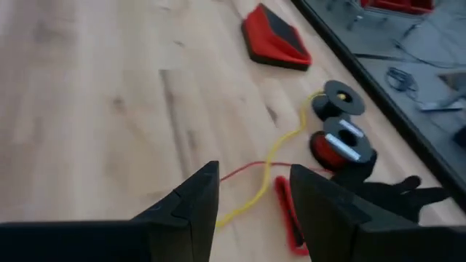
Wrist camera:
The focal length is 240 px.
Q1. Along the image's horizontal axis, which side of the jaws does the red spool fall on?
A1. right

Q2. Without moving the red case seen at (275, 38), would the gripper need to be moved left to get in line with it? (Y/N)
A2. N

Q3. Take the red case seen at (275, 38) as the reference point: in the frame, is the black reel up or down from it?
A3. down

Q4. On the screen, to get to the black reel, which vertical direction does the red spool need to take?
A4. up

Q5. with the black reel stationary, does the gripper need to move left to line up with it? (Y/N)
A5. N

